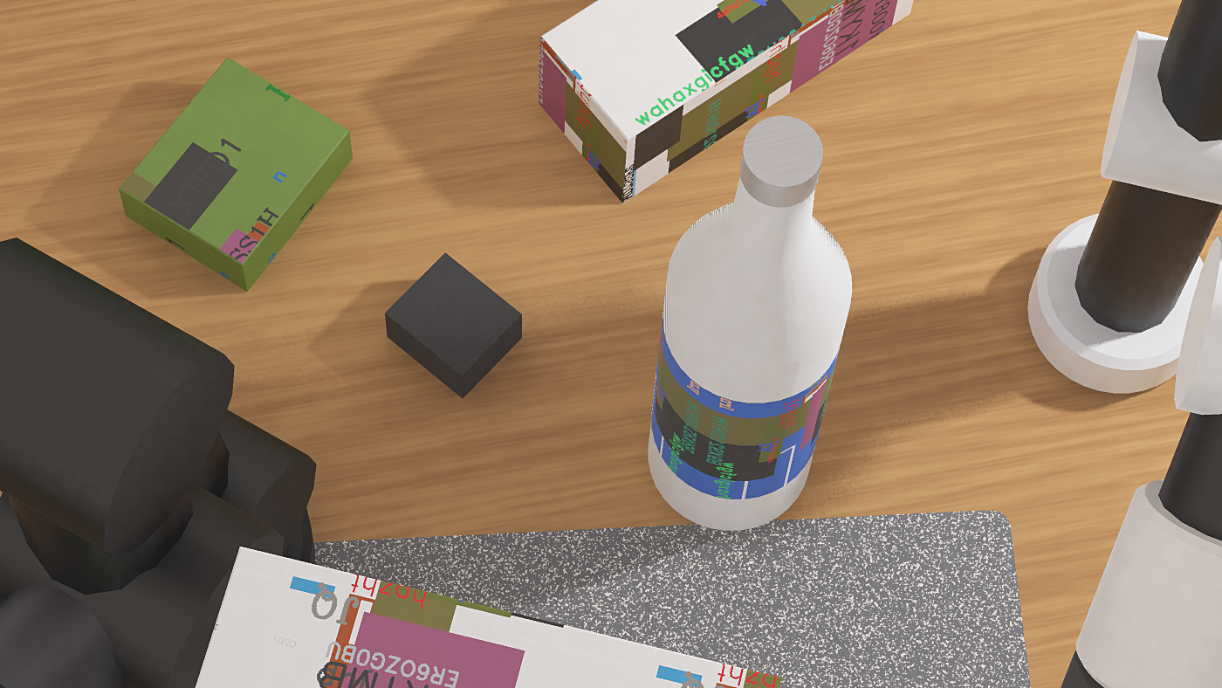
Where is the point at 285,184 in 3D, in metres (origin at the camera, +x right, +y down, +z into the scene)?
(-0.154, -0.075, 1.391)

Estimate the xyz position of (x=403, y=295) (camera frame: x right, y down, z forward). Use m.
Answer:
(-0.097, -0.023, 1.373)

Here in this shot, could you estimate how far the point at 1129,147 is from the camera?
1208 millimetres

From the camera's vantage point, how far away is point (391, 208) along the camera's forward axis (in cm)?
142.2

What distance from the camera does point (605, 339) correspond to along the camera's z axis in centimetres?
139.6

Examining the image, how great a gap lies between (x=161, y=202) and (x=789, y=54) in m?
0.308

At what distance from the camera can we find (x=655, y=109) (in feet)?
4.505

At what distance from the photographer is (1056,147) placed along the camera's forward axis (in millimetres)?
1446

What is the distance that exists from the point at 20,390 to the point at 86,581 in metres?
0.105

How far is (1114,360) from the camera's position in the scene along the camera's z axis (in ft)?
4.471

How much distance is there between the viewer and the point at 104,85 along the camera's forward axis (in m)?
1.444

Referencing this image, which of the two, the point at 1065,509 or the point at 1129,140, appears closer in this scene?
the point at 1129,140

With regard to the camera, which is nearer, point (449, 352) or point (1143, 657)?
point (1143, 657)

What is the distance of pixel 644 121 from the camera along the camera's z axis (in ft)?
4.496

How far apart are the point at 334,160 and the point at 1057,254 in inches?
13.64

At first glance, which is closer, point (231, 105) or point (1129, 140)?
point (1129, 140)

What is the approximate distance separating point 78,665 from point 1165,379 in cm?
54.8
